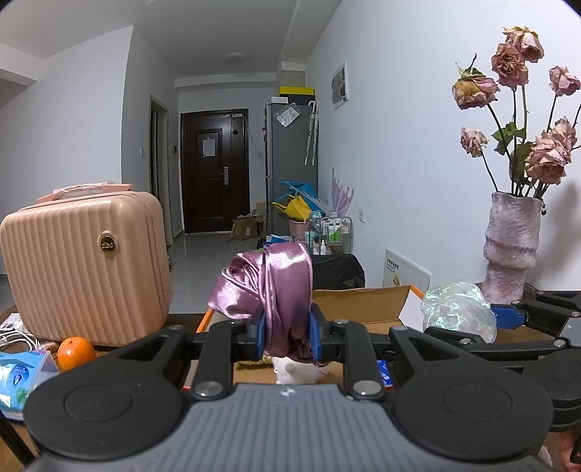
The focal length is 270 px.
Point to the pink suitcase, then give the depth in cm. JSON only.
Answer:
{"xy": [86, 268], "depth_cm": 30.1}

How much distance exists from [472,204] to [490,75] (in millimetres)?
467

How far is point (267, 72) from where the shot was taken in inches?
148.77

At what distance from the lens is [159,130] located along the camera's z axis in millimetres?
3401

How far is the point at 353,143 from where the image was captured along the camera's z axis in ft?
6.176

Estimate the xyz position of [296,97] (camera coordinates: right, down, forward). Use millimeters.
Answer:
(85, -1630, 2750)

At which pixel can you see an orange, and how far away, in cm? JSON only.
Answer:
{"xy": [76, 352], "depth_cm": 26.3}

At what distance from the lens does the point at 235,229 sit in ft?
13.557

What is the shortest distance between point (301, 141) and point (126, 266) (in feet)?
9.100

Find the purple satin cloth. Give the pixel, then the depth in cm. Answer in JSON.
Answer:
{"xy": [275, 286], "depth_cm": 13.4}

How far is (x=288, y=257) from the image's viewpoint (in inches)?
5.55

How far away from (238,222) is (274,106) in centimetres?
195.7

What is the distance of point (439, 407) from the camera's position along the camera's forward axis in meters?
0.047

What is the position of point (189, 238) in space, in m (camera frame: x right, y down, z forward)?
(-1.653, -0.076, 4.280)

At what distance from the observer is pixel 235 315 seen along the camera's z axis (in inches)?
5.54

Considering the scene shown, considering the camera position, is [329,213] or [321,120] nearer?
[329,213]

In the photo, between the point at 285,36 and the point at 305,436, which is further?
the point at 285,36

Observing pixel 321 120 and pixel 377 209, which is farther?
pixel 321 120

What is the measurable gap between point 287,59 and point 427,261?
3.241 metres

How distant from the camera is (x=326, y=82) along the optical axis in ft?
7.544

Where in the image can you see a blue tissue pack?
(20, 378)
